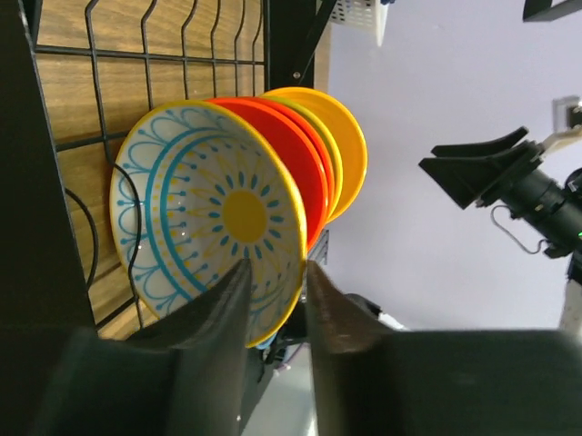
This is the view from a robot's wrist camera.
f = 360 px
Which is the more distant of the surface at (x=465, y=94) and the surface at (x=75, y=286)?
The surface at (x=465, y=94)
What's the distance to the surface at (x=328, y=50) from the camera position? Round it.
About 67 cm
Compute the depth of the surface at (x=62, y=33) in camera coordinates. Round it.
About 16 cm
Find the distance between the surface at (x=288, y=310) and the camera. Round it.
About 16 cm
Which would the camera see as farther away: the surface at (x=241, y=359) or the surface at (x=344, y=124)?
The surface at (x=344, y=124)
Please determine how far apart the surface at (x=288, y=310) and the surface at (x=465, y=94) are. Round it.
About 67 cm
